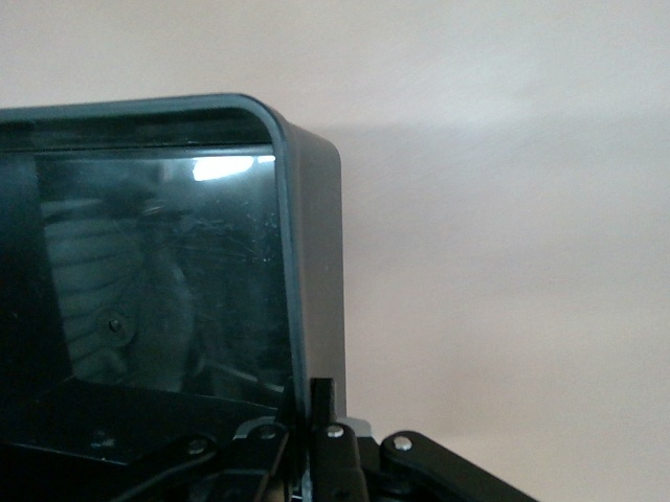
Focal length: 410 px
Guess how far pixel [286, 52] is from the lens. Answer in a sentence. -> In this image, the depth of pixel [286, 52] is roughly 10.8 inches.
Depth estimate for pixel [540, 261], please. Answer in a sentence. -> The distance between the lens and pixel [540, 261] is 12.5 inches.
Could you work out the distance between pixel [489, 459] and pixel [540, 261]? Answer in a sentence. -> The segment joining pixel [489, 459] and pixel [540, 261] has a length of 7.3 inches.
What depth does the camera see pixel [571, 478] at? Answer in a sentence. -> The camera sees pixel [571, 478] at a depth of 14.4 inches.
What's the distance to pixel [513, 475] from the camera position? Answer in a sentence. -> From the viewpoint of this photo, pixel [513, 475] is 14.4 inches away.
